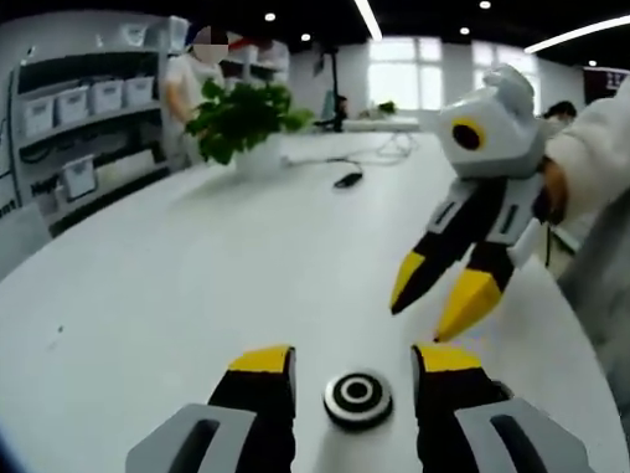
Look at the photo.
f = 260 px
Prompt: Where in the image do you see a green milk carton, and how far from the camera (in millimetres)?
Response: I can't see the green milk carton here.

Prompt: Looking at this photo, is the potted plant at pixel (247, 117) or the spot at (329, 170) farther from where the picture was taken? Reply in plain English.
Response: It would be the spot at (329, 170).

